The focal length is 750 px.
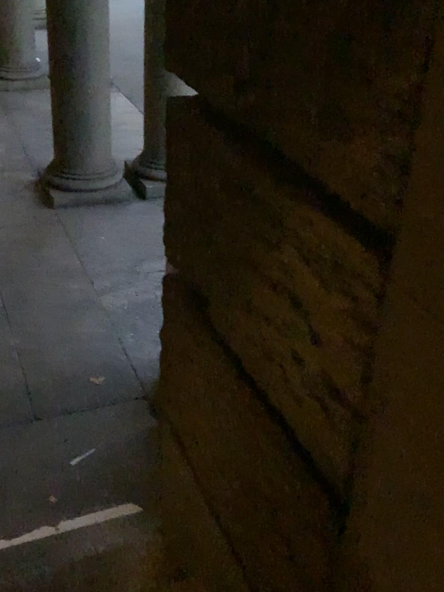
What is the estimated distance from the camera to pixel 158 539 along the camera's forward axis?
7.83 ft

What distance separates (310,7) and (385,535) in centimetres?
79

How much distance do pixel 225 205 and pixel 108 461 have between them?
181 cm

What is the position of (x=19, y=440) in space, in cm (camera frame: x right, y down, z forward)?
(-86, 61, 322)

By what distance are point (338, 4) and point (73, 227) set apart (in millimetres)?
4058

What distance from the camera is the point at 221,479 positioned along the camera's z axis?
72.9 inches

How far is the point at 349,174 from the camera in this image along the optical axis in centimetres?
110

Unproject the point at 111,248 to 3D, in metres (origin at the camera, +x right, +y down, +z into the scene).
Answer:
(-0.69, -0.30, 4.70)

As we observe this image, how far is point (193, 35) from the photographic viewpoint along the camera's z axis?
1558mm

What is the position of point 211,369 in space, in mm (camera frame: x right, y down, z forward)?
(-26, 172, 1793)

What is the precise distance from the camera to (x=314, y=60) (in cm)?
114

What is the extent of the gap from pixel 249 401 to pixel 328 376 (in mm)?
369

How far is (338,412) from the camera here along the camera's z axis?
1.25m

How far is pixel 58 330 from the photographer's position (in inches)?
155

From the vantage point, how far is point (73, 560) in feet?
7.87

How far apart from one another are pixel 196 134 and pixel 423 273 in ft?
2.93

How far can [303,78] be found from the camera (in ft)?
3.86
